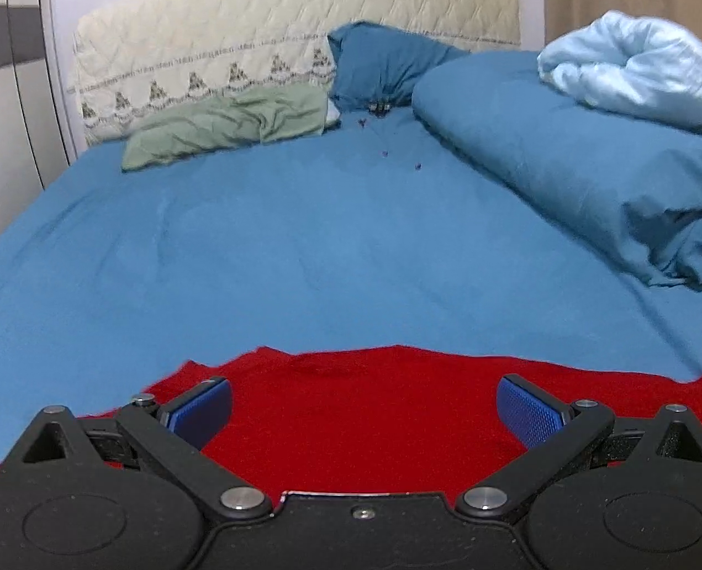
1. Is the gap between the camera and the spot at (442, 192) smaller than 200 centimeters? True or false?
True
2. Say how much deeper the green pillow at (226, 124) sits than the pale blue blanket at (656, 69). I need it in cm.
66.2
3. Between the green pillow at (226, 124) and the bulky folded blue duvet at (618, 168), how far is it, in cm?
99.2
